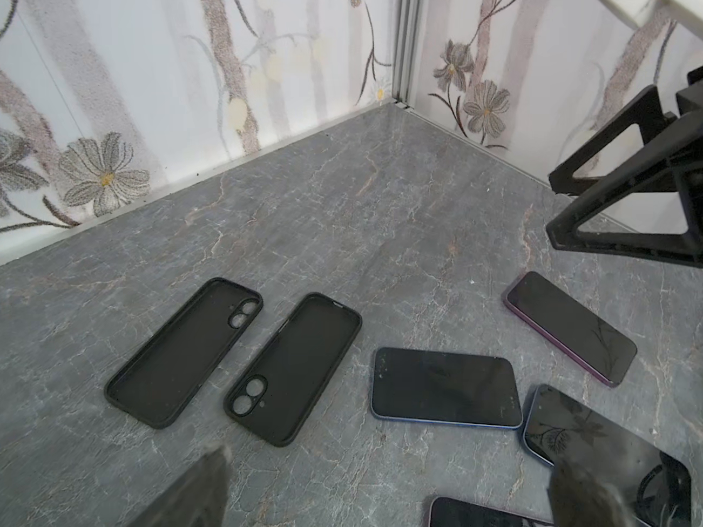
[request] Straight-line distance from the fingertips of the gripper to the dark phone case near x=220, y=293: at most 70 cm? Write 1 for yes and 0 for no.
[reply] 1
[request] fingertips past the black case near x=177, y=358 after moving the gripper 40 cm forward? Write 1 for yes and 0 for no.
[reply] 1
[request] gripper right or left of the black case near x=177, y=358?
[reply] Right
